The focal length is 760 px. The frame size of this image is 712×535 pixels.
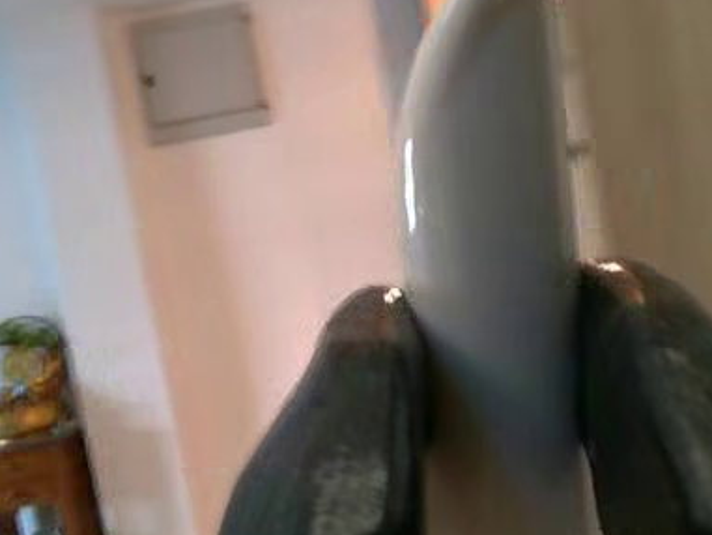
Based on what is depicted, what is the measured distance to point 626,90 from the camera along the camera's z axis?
0.81 metres

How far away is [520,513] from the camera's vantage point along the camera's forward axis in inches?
3.41

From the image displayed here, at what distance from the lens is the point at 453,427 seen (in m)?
0.09

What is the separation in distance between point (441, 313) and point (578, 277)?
0.02 meters

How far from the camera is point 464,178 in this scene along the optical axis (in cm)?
8.3

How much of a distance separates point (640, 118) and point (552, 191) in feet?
2.59

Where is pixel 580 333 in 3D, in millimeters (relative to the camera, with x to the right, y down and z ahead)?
(25, 7, 82)

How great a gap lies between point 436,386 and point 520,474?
1.4 centimetres

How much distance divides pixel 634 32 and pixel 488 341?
32.81 inches

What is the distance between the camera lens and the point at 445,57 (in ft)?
0.26

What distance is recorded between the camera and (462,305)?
8.4cm

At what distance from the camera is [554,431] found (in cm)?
8.5

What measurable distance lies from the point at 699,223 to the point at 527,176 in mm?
794

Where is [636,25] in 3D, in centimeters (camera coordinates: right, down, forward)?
(30.7, -26.5, 81.8)

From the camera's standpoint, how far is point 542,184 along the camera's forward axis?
0.08 meters

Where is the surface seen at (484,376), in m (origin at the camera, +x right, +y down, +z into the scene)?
(0.014, 0.012, 0.083)

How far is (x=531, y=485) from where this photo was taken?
0.281ft
